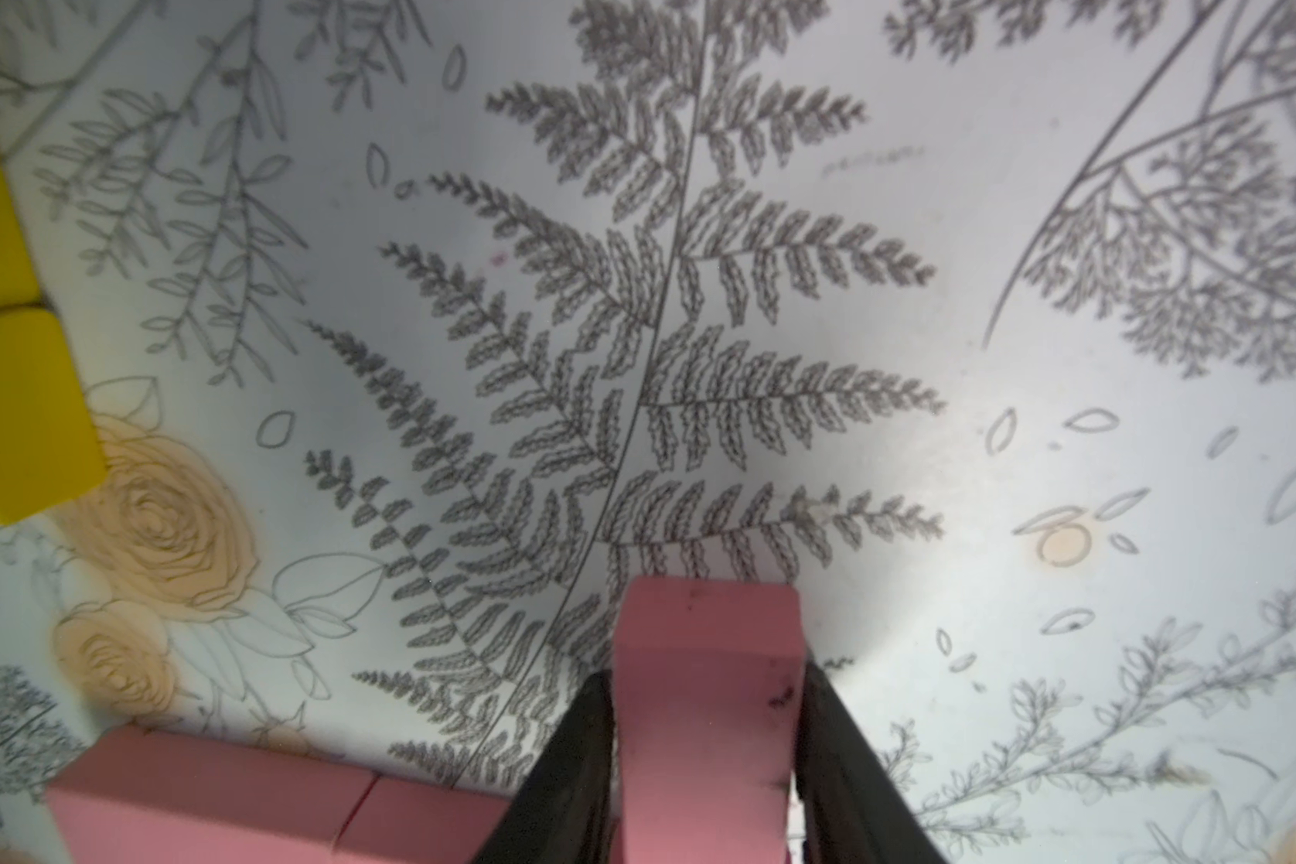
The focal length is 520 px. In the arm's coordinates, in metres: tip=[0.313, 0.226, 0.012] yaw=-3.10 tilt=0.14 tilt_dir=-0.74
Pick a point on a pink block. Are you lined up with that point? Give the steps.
Pink block: at (709, 640)
Going straight down, the gripper lands at: (701, 700)
Error right in the picture ≈ 0.003 m
Error up in the picture ≈ 0.024 m
Picture right, in the arm's axes = (cos(yaw), sin(yaw)) = (cos(-3.10), sin(-3.10)) = (-0.999, -0.042)
Picture up, in the arm's axes = (-sin(yaw), cos(yaw)) = (0.042, -0.999)
Move = error right * picture right + error up * picture up = 0.003 * (-0.999, -0.042) + 0.024 * (0.042, -0.999) = (-0.002, -0.024) m
Goal = tip + move = (0.313, 0.226) + (-0.002, -0.024) = (0.311, 0.202) m
Distance to move = sqrt((-0.002)^2 + (-0.024)^2) = 0.024 m
Lined up (within 0.02 m)? 0.024 >= 0.02, so no
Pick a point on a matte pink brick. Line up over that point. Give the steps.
Matte pink brick: at (415, 823)
Going straight down, the gripper lands at: (701, 700)
Error right in the picture ≈ -0.057 m
Error up in the picture ≈ -0.032 m
Picture right, in the arm's axes = (cos(yaw), sin(yaw)) = (cos(-3.10), sin(-3.10)) = (-0.999, -0.042)
Picture up, in the arm's axes = (-sin(yaw), cos(yaw)) = (0.042, -0.999)
Move = error right * picture right + error up * picture up = -0.057 * (-0.999, -0.042) + (-0.032) * (0.042, -0.999) = (0.056, 0.034) m
Goal = tip + move = (0.313, 0.226) + (0.056, 0.034) = (0.369, 0.260) m
Distance to move = sqrt(0.056^2 + 0.034^2) = 0.066 m
Already lined up (within 0.02 m)? 0.066 >= 0.02, so no
